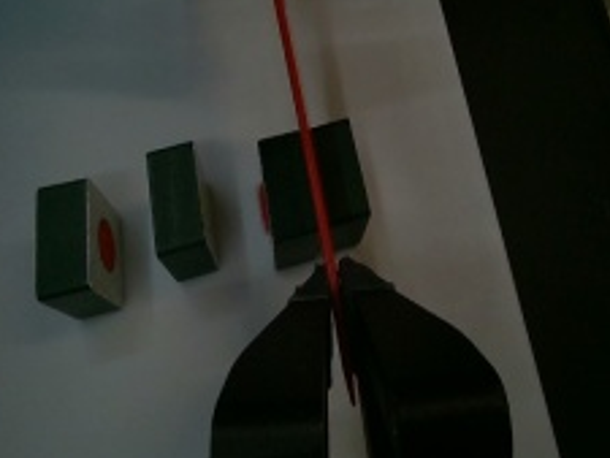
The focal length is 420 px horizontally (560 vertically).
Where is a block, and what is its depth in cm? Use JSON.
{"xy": [79, 231], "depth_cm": 16.4}
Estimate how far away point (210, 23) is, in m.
0.236
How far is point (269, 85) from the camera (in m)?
0.227
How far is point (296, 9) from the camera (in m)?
0.243
